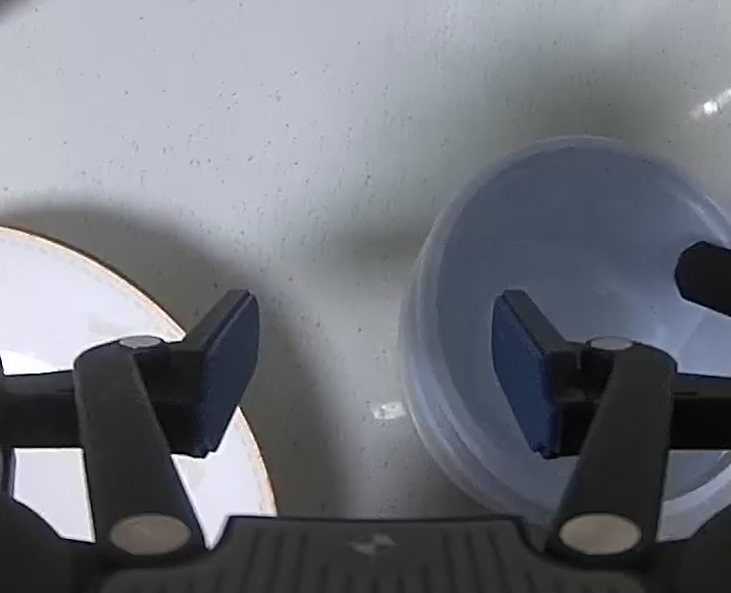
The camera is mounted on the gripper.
Does the spot at pixel (61, 200) fall at a range of less than 0.1 meters from the camera? Return a boolean.
False

Compute the depth of the spot at pixel (223, 46) in camera coordinates. A rough figure will do.
0.28 meters.

Give me the direct distance from the spot at pixel (82, 23) to the spot at pixel (275, 39). A rough figure will do.
0.08 meters.

Find the distance between the spot at pixel (713, 286) and the spot at pixel (223, 46). A rough figure will do.
0.20 meters.

Estimate how far from the lens the spot at pixel (82, 23) is. A rough figure will do.
0.27 meters.

Distance of the spot at pixel (275, 39) from the lens? A rough figure will do.
0.29 meters.

Is the spot at pixel (713, 286) further away from the camera than the spot at pixel (14, 162)? Return a boolean.
False

